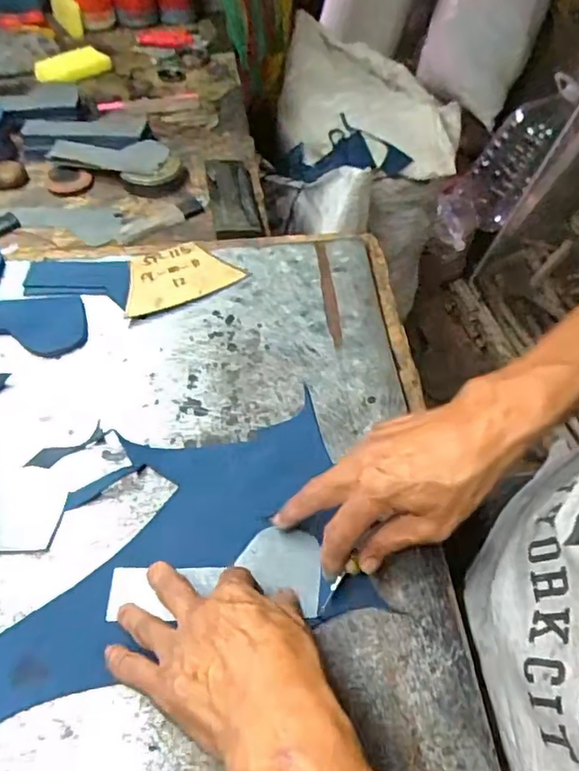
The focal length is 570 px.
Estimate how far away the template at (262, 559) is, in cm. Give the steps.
Edges: (111, 578), (320, 571)
Physical size ≈ 14.8 cm
Apparent size = √((320 − 111)² + (578 − 571)²) = 209 px
Distance = focal length × physical size ÷ apparent size = 570 × 14.8 ÷ 209 = 40.4 cm
